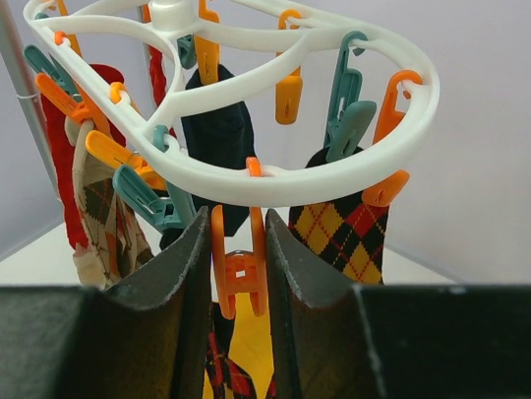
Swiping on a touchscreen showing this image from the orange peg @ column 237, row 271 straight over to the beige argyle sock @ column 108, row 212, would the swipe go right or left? left
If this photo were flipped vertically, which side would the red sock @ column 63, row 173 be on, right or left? left
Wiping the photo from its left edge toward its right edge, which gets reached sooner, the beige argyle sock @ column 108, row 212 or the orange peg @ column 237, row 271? the beige argyle sock
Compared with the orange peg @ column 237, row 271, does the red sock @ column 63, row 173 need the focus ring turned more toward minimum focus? no
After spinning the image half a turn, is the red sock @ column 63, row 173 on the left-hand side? no
